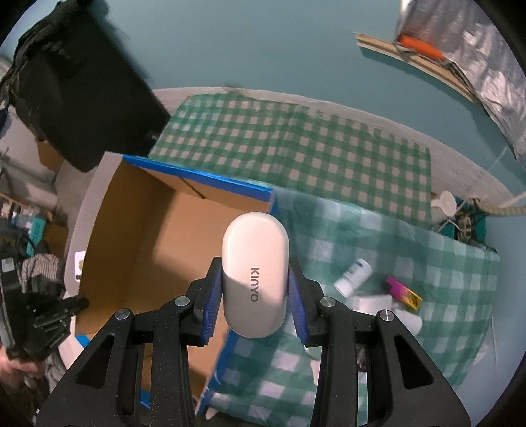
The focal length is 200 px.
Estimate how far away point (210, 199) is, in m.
0.316
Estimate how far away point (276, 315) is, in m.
0.099
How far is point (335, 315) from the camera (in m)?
0.066
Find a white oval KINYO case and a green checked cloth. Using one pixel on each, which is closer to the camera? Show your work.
White oval KINYO case: pixel (254, 239), depth ≈ 10.1 cm
Green checked cloth: pixel (307, 150), depth ≈ 67.5 cm
Comparison: 10.1 < 67.5
Answer: white oval KINYO case
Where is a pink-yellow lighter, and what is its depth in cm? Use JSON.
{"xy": [398, 289], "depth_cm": 21.8}
